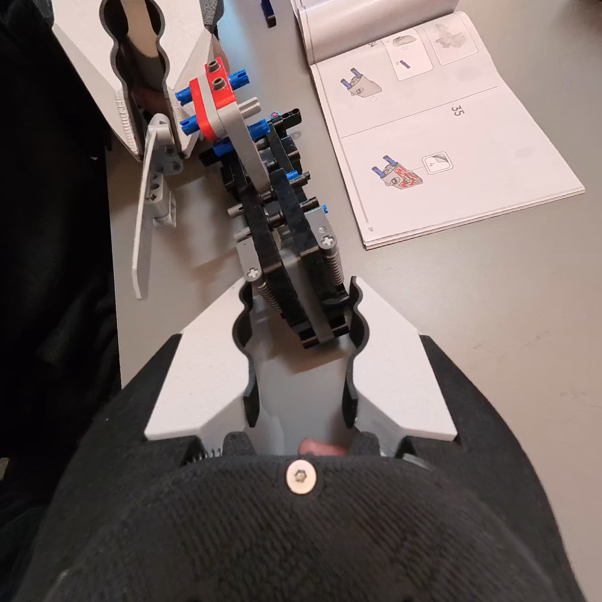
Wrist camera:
Input: Is it the case that point 281,83 lies farther from the camera than the open instruction booklet at 439,130? Reply YES or NO.
Output: YES
Input: What's the z-distance of the grey table at 471,342 from the camera in inches?
Output: Close to 5.3 inches.
Input: How far does point 251,152 lie from the point of view of this shot in inches?
Output: Approximately 4.0 inches.
Input: Which one's further back, point 218,418 or the panel at 146,211?
Output: That would be the panel at 146,211.
Input: Please identify which of the lego model at 277,227 and point 21,115 is nearest the camera.
Output: The lego model at 277,227, I think.
Input: How long would a straight line from the open instruction booklet at 439,130 to the panel at 146,211 be in inches?
Output: Looks like 7.8 inches.
Input: In this picture, how far from the camera is point 127,282 in inches?
Output: Around 7.7 inches.
